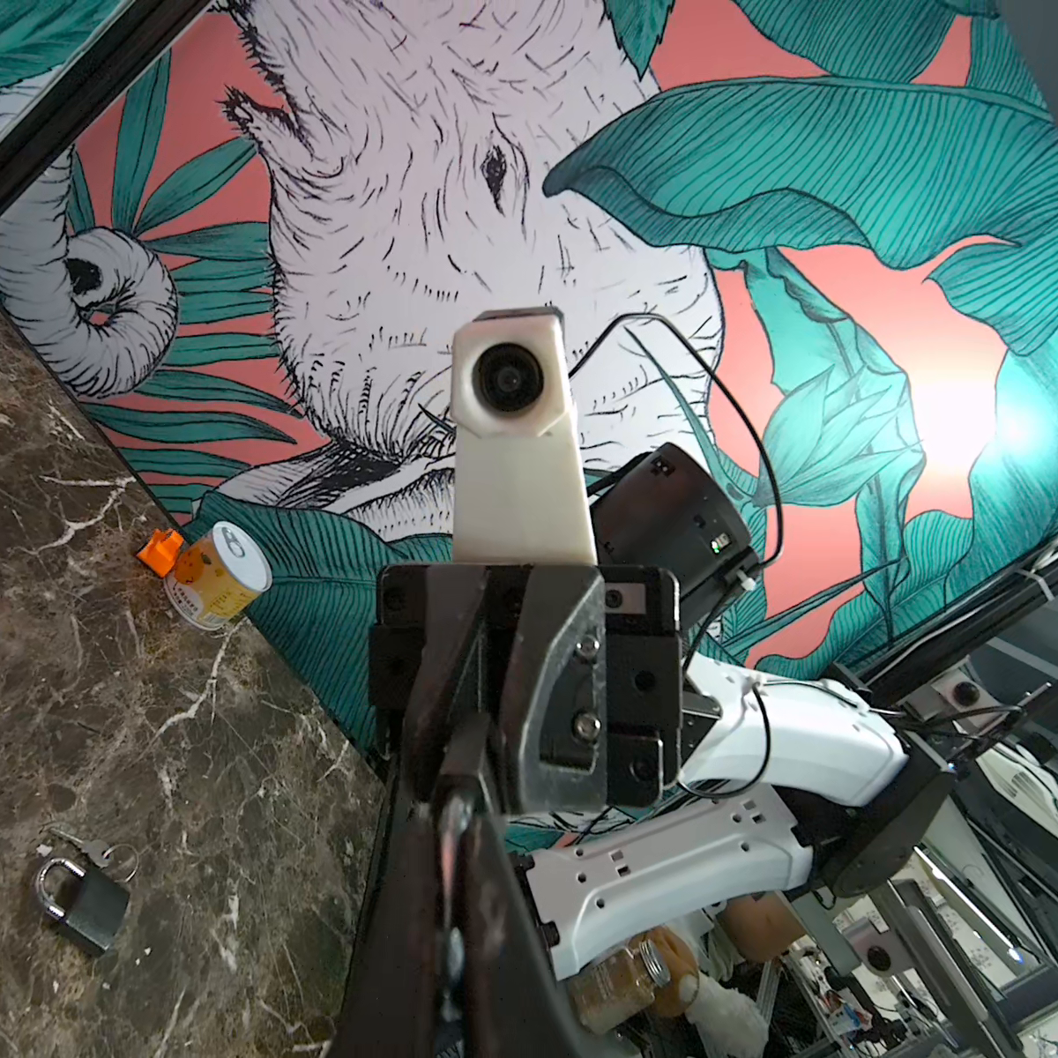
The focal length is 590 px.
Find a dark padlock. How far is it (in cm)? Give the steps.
Position in the image: (90, 923)
Edge pixels: (38, 870), (118, 930)
Size in pixels = √((118 - 38)² + (930 - 870)²) = 100 px
True size ≈ 5.1 cm
Distance = focal length · true size / size in pixels = 590 · 5.1 / 100 = 30.1 cm
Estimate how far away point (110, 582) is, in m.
0.489
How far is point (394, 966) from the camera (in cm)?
6.5
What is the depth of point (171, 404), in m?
0.679
